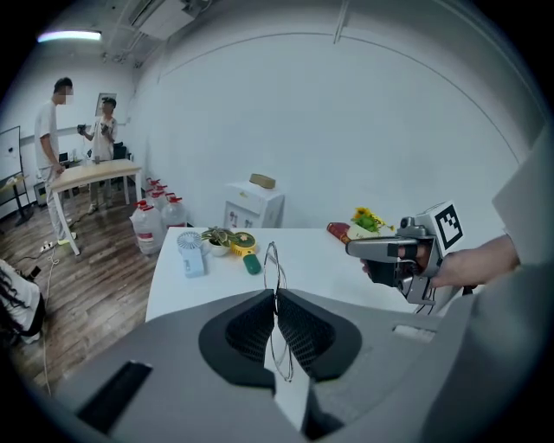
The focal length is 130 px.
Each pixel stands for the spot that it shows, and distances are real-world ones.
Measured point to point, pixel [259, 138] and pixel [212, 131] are 525mm apart.
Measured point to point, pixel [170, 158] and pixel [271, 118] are 1425mm apart.
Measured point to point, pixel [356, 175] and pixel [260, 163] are 679mm apart.
